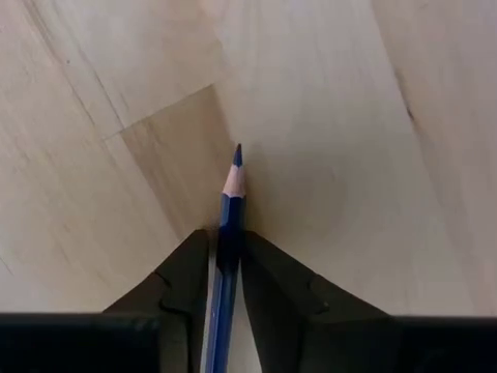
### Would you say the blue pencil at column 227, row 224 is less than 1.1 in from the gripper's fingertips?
yes

